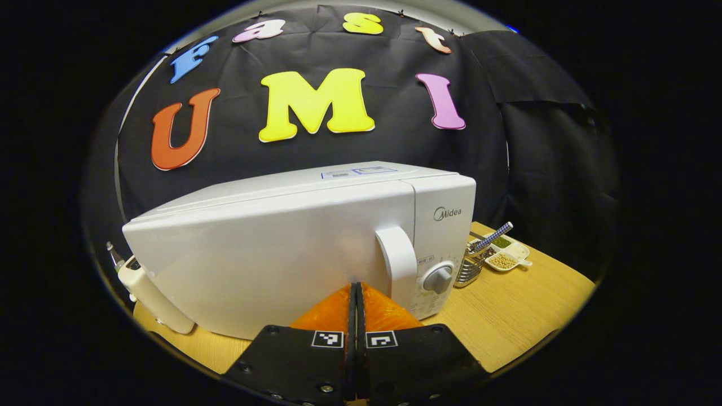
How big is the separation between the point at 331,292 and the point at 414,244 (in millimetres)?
81

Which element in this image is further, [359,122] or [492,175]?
[492,175]

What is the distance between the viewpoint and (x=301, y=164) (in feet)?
1.57

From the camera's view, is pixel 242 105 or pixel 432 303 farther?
pixel 242 105

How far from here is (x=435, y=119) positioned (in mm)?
532

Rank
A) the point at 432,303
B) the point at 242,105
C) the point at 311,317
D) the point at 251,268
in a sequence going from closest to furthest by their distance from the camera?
the point at 311,317
the point at 251,268
the point at 432,303
the point at 242,105

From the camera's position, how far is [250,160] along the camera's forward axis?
42.4 centimetres

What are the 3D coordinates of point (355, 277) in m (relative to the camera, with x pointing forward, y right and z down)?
(0.132, -0.004, 0.065)

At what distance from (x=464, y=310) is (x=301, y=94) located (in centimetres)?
71.3

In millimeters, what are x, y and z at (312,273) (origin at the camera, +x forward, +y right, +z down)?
(121, -35, 57)

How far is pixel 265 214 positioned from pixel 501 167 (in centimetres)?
93.6

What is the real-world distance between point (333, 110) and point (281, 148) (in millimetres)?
200

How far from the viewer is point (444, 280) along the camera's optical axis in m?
0.14

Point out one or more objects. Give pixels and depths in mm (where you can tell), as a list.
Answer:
- microwave oven (282, 248): 110 mm
- wooden table (519, 304)
- control knob (439, 278): 151 mm
- door handle (398, 268): 112 mm

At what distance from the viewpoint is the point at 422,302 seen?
179mm

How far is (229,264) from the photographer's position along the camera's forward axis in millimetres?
102

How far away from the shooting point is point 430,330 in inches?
2.40

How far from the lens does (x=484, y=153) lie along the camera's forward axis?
0.60m
